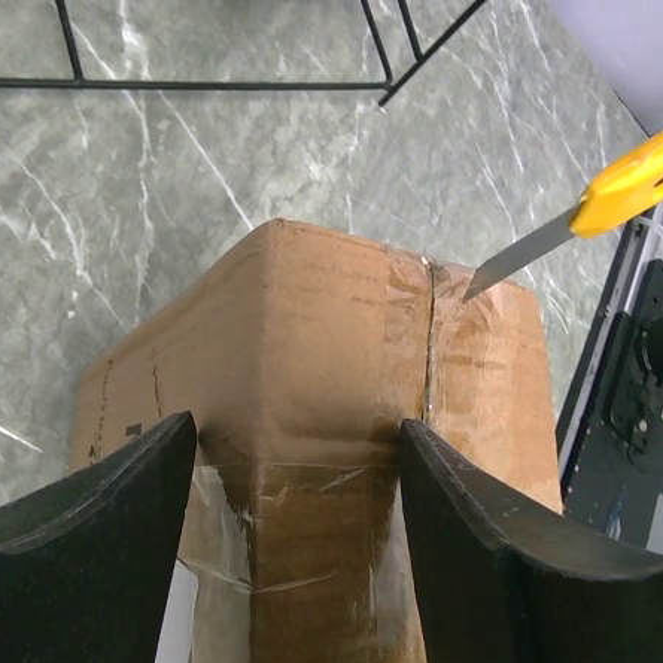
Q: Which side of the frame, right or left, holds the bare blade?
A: Right
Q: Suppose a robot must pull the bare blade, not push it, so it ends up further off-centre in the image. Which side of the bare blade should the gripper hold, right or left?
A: Right
